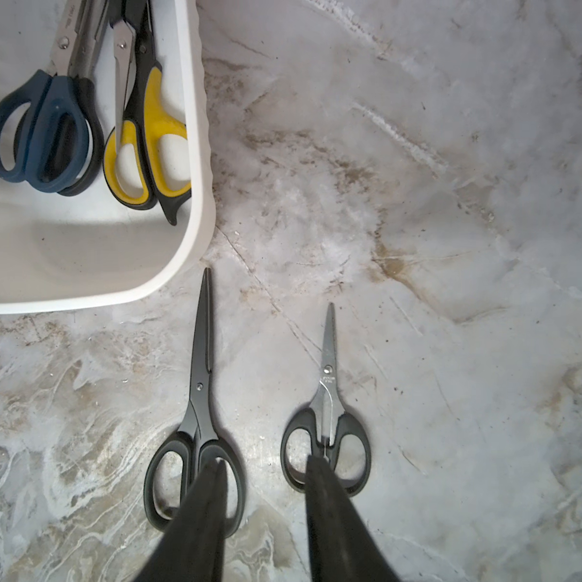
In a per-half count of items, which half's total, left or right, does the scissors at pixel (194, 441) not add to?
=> right
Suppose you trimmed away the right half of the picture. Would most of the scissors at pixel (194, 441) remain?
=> yes
